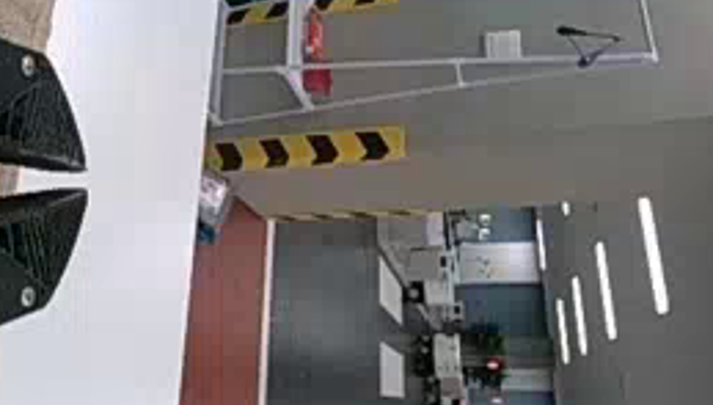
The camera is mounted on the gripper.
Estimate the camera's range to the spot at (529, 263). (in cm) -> 1442
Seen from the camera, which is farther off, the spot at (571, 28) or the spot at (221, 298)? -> spot at (221, 298)
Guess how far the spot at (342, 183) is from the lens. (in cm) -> 252
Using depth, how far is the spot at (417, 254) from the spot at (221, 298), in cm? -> 618
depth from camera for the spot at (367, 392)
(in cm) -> 571
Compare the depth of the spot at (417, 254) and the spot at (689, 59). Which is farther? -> spot at (417, 254)
